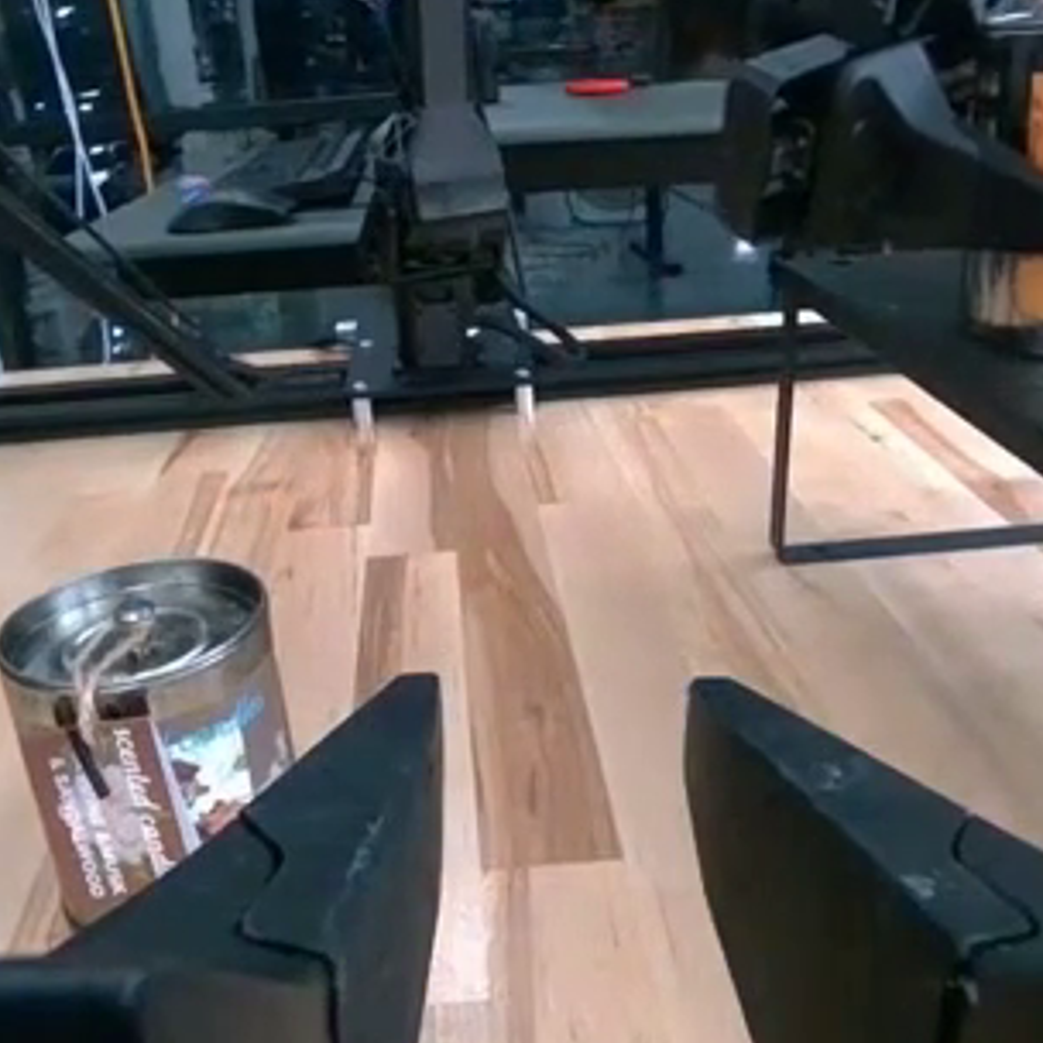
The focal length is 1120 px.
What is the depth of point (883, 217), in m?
0.327
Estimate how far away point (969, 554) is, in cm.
52.5
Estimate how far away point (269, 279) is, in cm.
107.2
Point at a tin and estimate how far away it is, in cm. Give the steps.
Pixel: (138, 677)
Edge pixels: (25, 767), (280, 697)
Size in pixels = √((280 - 25)² + (767 - 697)²) = 264 px
Real size ≈ 7.0 cm
Distance = focal length × real size / size in pixels = 1120 × 7.0 / 264 = 29.7 cm
